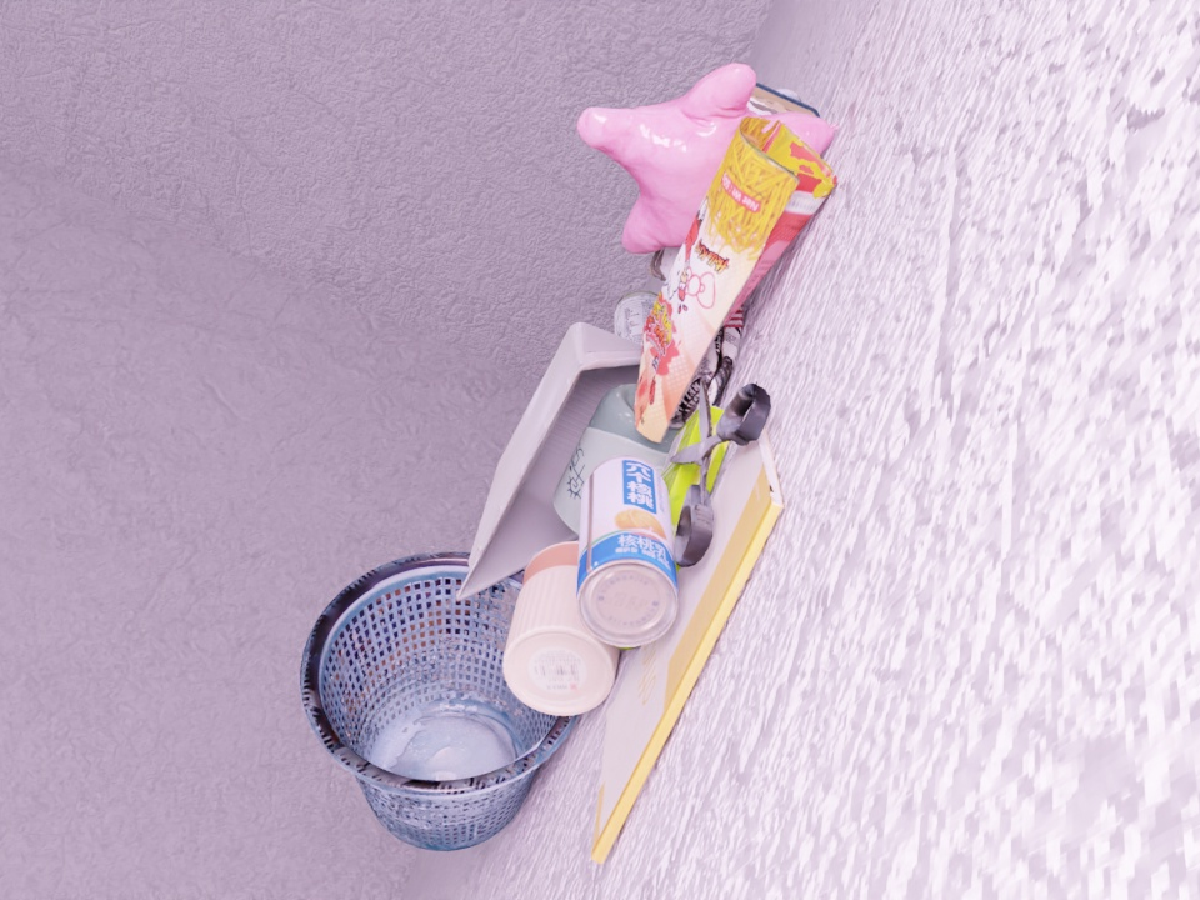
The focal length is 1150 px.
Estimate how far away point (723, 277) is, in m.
0.74
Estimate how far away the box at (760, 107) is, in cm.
93.2
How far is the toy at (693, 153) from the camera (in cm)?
84.0
